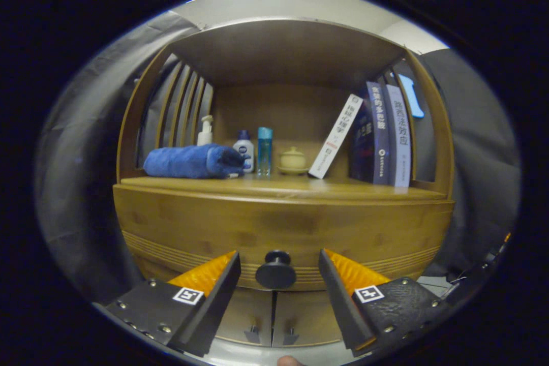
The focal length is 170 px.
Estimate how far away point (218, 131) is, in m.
0.513
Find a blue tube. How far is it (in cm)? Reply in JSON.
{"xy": [264, 151], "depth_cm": 44.8}
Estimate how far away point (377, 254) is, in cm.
16.5
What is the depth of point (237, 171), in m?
0.315
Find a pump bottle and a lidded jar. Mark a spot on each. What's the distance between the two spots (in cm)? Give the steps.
Pump bottle: pixel (205, 131), depth: about 40.9 cm
Lidded jar: pixel (292, 160), depth: about 43.2 cm
Gap in the image plane: about 26.3 cm
Depth gap = 43.2 - 40.9 = 2.3 cm
Straight-line distance = sqrt(gap in the image plane^2 + depth gap^2) = sqrt(26.3^2 + 2.3^2) = 26.4 cm
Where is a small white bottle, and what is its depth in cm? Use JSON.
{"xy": [244, 148], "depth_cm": 45.5}
